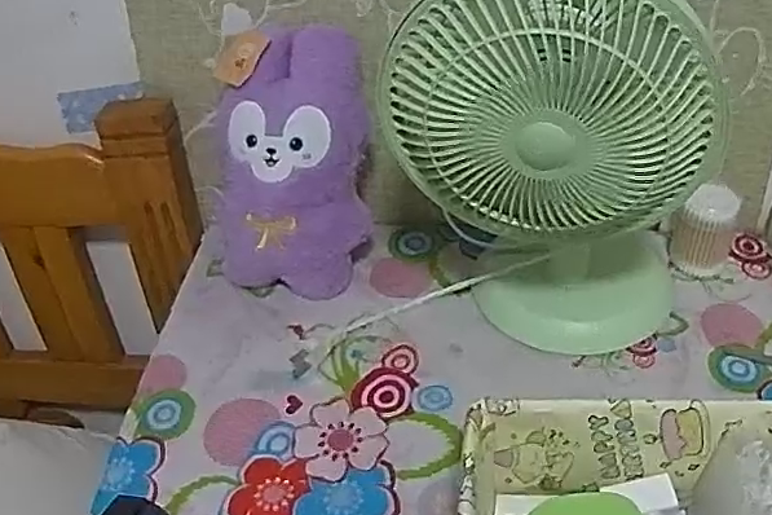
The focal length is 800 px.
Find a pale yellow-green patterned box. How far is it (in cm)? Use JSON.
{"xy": [515, 443], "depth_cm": 48.2}
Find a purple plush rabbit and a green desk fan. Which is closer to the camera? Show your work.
Purple plush rabbit: at (292, 220), depth ≈ 64.2 cm
Green desk fan: at (551, 97), depth ≈ 45.2 cm
Compare the depths: 45.2 < 64.2
Closer to the camera: green desk fan
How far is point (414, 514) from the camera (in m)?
0.516
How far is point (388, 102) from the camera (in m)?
0.503
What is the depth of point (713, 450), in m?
0.483
